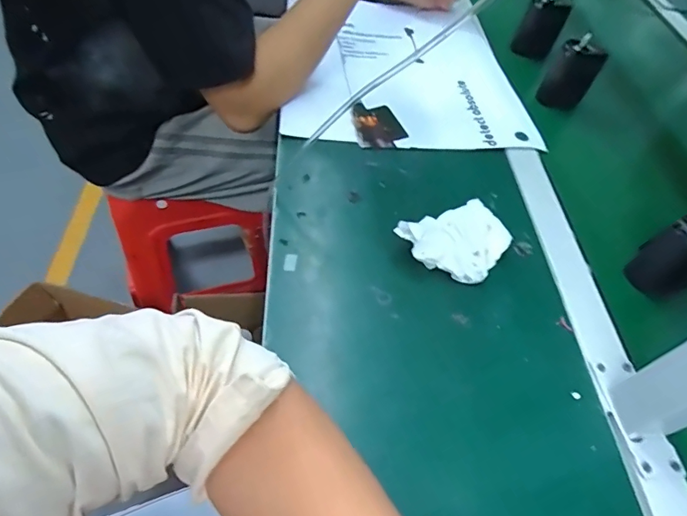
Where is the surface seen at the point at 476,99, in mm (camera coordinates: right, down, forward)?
(192, -229, 667)

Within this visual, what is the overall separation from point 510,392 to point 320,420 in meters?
0.188

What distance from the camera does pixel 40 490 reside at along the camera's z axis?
19.5 cm

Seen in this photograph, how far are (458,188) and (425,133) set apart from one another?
10.5 centimetres

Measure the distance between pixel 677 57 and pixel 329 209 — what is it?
1.117 m

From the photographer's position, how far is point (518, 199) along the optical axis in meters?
0.546

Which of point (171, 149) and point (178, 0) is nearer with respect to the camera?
point (178, 0)

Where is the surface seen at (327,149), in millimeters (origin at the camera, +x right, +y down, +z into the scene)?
(-21, -133, 555)

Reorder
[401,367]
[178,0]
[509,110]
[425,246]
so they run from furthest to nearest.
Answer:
[509,110] > [178,0] > [425,246] > [401,367]

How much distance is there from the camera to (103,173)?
2.343 ft

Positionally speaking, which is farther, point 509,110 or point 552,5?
point 552,5

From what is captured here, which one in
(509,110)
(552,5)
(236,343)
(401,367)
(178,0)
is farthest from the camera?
(552,5)

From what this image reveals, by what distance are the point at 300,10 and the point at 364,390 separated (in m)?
0.443

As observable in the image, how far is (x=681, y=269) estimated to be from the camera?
451mm

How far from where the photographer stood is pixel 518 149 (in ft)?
1.984

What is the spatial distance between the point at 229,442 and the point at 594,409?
1.024 ft

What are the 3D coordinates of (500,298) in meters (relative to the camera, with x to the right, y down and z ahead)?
(0.156, 0.041, 0.449)

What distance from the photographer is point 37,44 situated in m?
0.604

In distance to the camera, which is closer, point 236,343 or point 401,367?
point 236,343

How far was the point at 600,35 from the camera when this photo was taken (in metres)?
1.264

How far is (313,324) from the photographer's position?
406 mm

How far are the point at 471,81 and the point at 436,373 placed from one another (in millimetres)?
486

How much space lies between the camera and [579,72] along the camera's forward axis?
2.159 feet
